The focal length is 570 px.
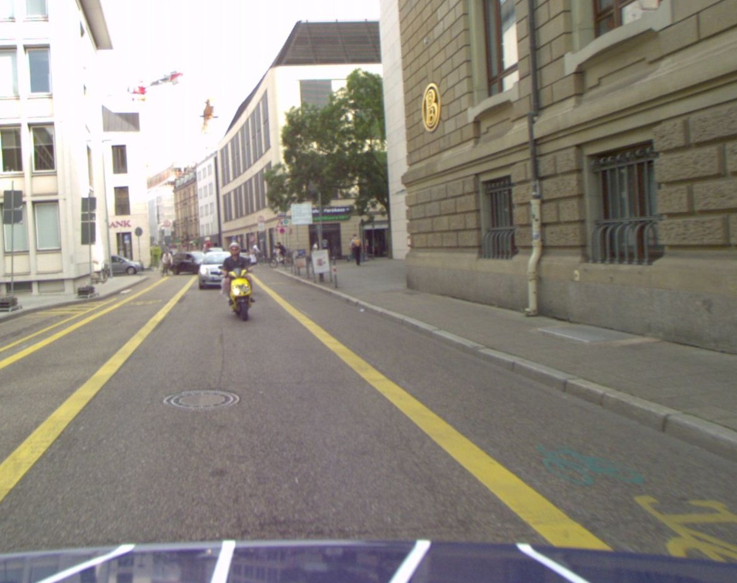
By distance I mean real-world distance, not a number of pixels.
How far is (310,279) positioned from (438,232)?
1098cm

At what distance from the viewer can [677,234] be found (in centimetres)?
799

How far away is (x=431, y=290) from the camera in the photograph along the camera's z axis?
51.8 feet

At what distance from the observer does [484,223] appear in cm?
1307

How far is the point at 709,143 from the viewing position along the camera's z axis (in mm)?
7365

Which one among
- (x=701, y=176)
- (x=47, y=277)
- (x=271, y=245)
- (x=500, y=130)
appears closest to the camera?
(x=701, y=176)

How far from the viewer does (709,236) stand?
756 centimetres

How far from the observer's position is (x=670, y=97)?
7.70 metres

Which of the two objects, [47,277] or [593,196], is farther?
[47,277]

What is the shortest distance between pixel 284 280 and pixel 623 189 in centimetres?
1973

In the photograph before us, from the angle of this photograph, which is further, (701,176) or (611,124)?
(611,124)

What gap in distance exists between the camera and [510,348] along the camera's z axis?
9037mm

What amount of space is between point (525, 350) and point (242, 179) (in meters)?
68.0

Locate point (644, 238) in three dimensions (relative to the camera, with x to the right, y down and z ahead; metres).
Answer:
(3.54, -0.76, 8.97)

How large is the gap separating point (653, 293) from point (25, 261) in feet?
70.7

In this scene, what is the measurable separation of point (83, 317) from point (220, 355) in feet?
27.0

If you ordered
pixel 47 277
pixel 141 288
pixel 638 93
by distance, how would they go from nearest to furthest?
pixel 638 93, pixel 47 277, pixel 141 288

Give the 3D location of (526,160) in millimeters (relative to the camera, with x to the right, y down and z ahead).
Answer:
(2588, -2356, 11070)

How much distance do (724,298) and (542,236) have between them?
3547mm

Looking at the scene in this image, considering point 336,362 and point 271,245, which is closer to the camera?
point 336,362

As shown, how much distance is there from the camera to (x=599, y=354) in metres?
8.23

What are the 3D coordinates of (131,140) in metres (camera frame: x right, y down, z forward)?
(-21.05, -13.26, 46.57)

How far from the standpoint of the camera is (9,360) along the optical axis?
28.9ft
